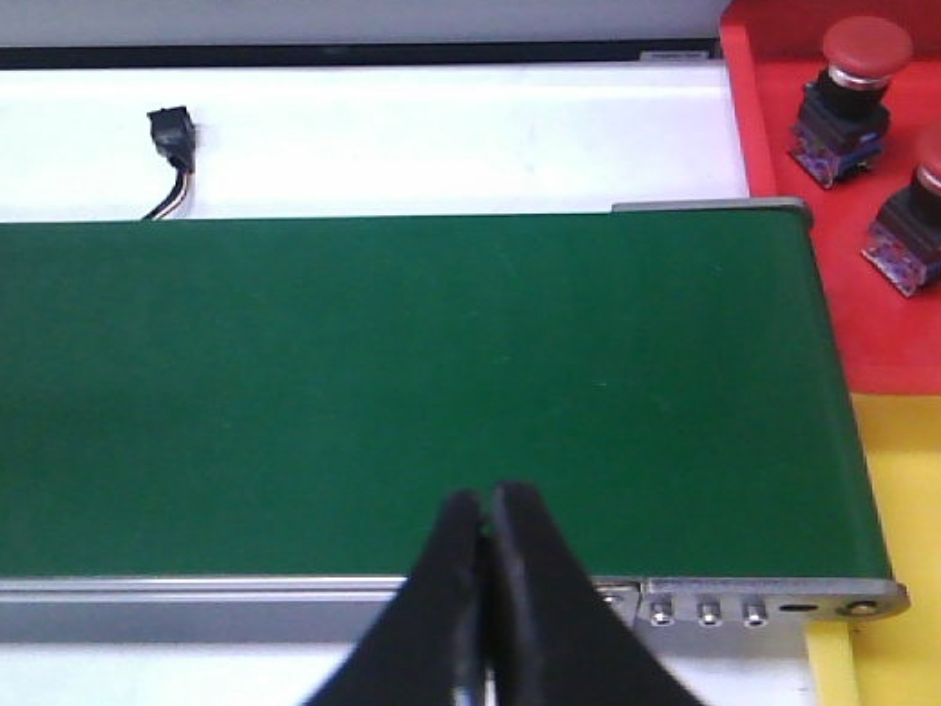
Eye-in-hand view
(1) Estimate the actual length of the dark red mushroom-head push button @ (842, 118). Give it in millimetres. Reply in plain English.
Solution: 80 mm end to end.
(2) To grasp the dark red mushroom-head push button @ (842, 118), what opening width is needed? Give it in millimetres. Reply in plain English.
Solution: I'd estimate 40 mm.
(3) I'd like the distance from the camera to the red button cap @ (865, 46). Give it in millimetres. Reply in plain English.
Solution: Estimated at 391 mm.
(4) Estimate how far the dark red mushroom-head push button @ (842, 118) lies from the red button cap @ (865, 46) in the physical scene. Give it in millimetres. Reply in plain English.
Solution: Around 36 mm.
